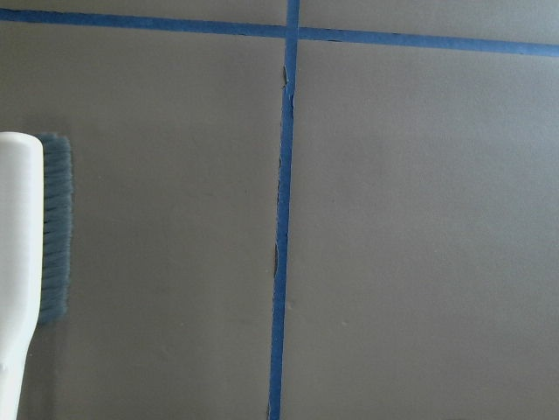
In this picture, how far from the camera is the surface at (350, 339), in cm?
34.6 cm
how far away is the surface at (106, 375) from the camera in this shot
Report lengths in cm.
33.6 cm
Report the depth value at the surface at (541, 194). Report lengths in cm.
35.3 cm
